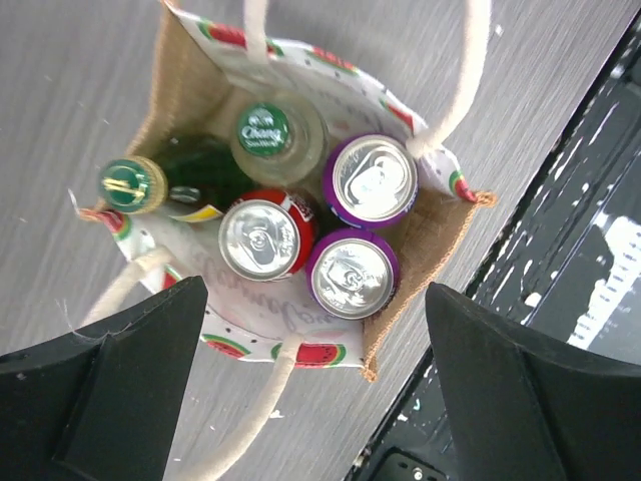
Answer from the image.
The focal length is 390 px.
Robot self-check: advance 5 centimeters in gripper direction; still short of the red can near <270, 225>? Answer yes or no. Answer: Yes.
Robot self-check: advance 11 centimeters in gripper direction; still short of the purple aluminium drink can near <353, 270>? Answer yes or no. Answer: No.
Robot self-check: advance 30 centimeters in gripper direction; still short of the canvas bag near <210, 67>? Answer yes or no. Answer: No.
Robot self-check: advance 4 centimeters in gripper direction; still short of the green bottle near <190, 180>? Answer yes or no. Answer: Yes.
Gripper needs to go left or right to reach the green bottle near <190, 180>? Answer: It's left for the green bottle near <190, 180>.
